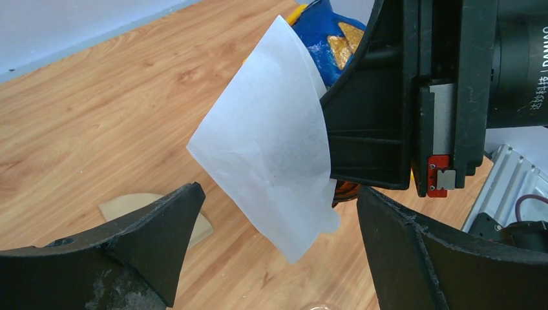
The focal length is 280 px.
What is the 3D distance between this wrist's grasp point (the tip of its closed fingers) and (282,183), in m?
0.020

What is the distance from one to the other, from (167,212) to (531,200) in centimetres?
73.2

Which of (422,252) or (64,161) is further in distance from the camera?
(64,161)

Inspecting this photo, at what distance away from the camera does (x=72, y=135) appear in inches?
16.61

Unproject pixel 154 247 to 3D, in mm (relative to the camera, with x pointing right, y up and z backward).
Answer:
(-44, -32, -97)

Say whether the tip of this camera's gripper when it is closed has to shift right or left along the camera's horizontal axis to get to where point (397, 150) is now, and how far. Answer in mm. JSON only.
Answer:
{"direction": "right", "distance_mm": 59}

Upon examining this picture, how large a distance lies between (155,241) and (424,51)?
0.123m

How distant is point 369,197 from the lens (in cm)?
13.1

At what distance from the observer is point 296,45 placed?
14.1cm

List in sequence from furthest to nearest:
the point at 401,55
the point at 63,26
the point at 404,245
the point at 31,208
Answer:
the point at 63,26 > the point at 31,208 > the point at 401,55 > the point at 404,245

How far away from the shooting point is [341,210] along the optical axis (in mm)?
468

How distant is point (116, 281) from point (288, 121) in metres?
0.106

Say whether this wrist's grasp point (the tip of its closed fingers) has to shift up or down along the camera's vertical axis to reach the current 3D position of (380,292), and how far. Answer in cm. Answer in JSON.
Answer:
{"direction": "down", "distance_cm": 3.9}

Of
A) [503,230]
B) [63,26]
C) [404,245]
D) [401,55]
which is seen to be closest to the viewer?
[404,245]

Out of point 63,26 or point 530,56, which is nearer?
point 530,56

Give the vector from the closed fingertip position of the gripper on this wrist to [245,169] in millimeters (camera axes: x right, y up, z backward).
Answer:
(-20, 10, -29)

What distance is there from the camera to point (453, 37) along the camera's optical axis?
100 millimetres

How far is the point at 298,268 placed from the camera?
0.411 metres

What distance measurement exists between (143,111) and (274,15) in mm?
380

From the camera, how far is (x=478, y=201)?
1.771 feet

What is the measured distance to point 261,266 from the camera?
15.76 inches

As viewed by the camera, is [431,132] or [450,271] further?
[431,132]

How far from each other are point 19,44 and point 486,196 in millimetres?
875

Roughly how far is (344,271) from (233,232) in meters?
0.178

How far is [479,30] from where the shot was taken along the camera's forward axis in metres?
0.092

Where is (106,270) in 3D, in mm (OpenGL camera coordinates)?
(-44, -29, -71)

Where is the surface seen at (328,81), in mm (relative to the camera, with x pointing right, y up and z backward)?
(88, 135, -494)
